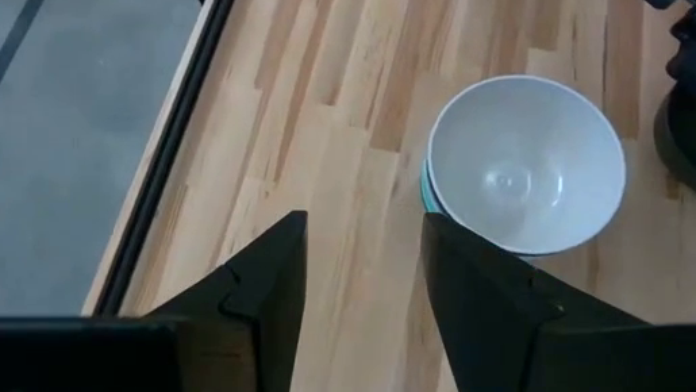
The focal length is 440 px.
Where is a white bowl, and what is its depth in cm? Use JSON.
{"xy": [526, 154], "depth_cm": 38.6}
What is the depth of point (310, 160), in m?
0.539
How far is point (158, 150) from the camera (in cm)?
54.9
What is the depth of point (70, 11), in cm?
179.8
